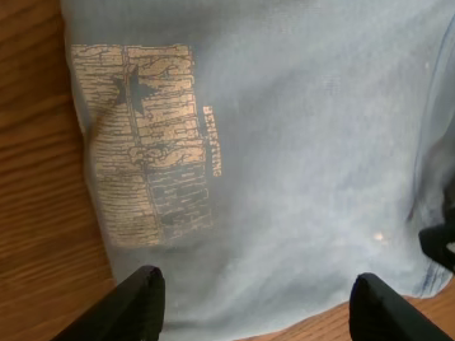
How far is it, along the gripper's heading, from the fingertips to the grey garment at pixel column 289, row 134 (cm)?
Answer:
The grey garment: 10.6 centimeters.
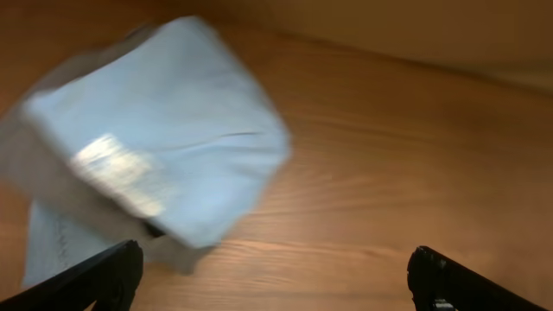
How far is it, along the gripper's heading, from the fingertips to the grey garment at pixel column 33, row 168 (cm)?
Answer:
The grey garment at pixel column 33, row 168: 19.3 centimeters.
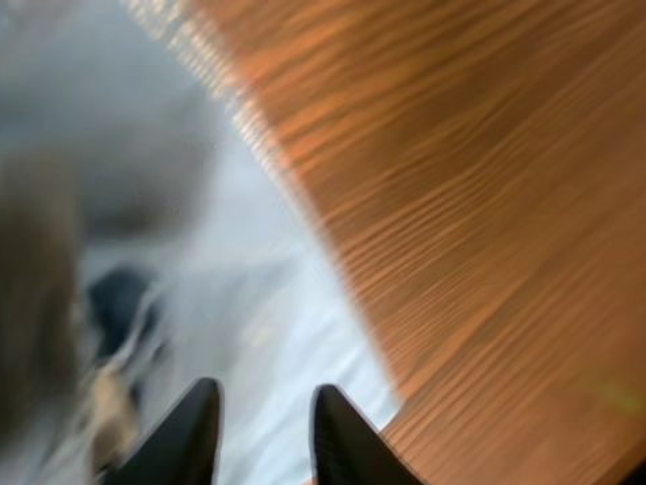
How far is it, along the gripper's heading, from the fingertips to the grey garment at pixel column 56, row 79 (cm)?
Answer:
The grey garment: 7.5 centimeters.
